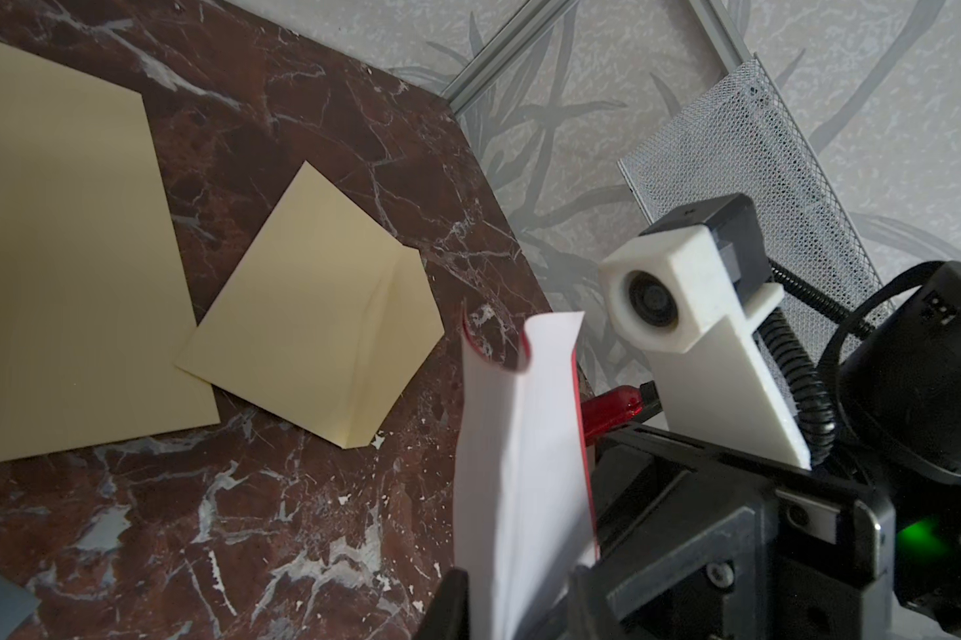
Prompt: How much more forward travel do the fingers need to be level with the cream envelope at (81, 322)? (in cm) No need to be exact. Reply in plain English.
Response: I'd say 14 cm.

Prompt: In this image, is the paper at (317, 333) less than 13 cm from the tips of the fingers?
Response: nope

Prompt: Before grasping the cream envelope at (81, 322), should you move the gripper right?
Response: nope

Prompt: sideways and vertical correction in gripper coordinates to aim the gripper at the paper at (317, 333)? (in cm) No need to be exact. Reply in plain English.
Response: Move the gripper 15 cm left and 6 cm down.

